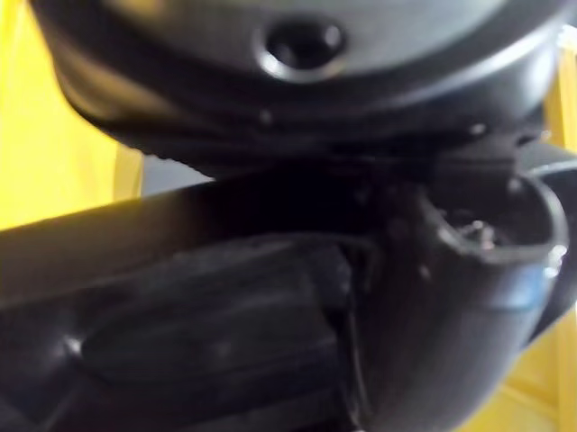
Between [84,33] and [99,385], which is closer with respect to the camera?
[84,33]

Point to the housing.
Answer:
(270,296)

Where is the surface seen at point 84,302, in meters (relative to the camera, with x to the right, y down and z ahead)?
(-0.051, 0.017, 0.064)

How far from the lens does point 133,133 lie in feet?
0.198

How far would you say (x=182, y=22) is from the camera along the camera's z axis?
37 millimetres

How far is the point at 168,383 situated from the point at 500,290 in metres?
0.087

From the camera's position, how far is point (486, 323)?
46 millimetres

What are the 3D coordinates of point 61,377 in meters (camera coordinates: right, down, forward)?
(-0.056, 0.034, 0.063)

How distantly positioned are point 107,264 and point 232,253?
0.027 meters

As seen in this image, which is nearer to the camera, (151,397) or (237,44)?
(237,44)

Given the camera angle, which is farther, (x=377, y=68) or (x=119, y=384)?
(x=119, y=384)

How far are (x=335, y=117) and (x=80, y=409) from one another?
9.1 cm

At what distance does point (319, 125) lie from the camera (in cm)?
4.8

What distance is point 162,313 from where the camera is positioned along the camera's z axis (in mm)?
68

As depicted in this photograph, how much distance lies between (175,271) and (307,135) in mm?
45

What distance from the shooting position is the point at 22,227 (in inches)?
2.57

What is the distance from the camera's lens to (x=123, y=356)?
70 millimetres

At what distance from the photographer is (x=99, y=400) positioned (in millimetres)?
67
